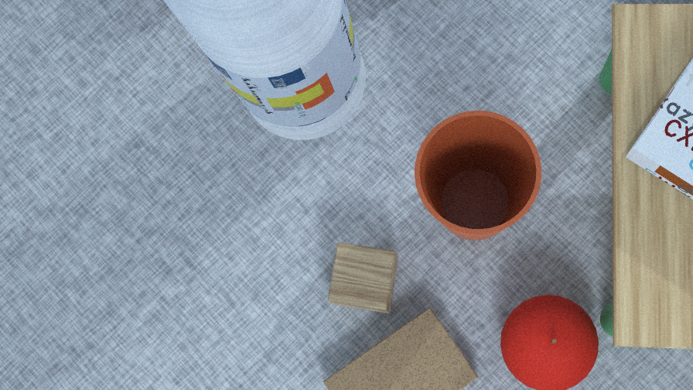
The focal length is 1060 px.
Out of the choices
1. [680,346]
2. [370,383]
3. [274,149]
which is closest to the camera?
[680,346]

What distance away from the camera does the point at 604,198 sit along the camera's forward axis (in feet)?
2.329

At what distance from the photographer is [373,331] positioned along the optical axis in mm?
710

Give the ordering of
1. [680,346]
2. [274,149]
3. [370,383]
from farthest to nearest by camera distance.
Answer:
1. [274,149]
2. [370,383]
3. [680,346]

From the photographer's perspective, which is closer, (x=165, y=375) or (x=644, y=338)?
(x=644, y=338)

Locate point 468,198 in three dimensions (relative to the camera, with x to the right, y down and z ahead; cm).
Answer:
(8.2, 0.2, 71.5)

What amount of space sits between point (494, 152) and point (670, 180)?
11.4cm

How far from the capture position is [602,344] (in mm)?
694

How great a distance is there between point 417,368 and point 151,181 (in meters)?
0.227

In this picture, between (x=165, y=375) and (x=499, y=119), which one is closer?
(x=499, y=119)

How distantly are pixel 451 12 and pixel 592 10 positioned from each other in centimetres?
9.7

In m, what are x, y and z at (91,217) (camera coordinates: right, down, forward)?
(-0.179, 0.016, 0.744)

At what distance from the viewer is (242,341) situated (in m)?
0.718

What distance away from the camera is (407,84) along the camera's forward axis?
2.419 ft

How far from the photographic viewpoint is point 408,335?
68.5 centimetres

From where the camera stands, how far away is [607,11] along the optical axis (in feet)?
2.400

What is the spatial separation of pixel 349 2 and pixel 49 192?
0.251 m

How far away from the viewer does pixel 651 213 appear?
615 millimetres

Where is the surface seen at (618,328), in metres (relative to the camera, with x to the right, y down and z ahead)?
(0.155, 0.076, 0.606)

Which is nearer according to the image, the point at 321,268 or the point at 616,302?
the point at 616,302

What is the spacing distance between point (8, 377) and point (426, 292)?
29.3 centimetres

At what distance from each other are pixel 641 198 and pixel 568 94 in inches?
5.12

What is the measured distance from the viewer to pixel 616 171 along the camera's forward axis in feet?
2.037
